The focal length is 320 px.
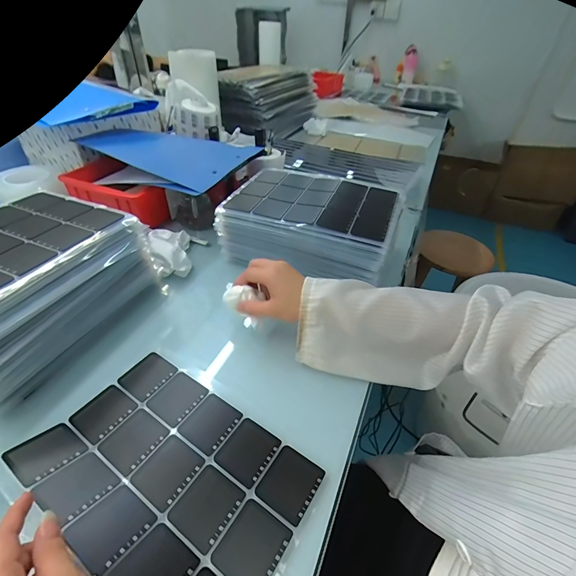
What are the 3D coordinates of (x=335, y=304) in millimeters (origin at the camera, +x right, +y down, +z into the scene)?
(56, 19, 378)

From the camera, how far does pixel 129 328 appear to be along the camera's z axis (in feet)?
1.639

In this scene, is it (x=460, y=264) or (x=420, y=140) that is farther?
(x=420, y=140)

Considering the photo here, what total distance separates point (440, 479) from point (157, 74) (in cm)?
152.6

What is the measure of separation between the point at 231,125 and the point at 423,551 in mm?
1193

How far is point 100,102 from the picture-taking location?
647mm

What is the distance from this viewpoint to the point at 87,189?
2.064ft

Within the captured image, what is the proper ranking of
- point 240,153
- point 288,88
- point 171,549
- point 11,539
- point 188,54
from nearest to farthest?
point 11,539 → point 171,549 → point 240,153 → point 188,54 → point 288,88

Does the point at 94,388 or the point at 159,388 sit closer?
the point at 159,388

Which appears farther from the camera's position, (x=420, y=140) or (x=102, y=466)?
(x=420, y=140)

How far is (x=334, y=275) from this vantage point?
49.5 centimetres

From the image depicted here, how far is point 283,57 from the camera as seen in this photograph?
2400mm

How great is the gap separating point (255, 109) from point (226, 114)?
0.119 m

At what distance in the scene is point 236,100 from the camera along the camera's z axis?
1029 mm

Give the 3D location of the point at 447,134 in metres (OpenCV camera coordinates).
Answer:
(1.068, -1.032, 2.144)

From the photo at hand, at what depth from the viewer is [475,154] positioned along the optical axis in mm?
2101

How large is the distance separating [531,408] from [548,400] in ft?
0.073

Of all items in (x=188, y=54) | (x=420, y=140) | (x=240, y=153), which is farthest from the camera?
(x=420, y=140)

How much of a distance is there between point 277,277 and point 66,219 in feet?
1.024

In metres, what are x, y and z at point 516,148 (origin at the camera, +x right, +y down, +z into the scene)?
(1.625, -0.989, 2.274)

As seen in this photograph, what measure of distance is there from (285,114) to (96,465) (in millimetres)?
1232

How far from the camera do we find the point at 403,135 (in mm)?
1386

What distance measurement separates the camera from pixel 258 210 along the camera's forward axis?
55.2 cm
